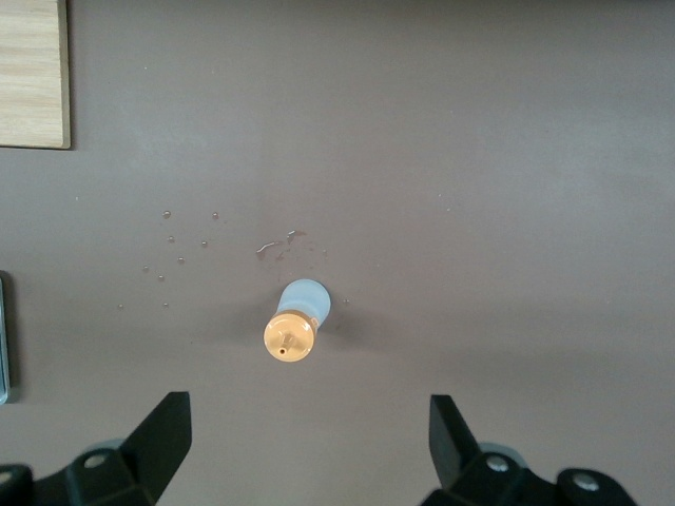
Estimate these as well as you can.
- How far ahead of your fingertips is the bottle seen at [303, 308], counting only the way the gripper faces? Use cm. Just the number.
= 29.4
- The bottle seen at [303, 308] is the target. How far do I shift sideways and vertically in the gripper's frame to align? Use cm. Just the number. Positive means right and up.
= -2.8, -3.5
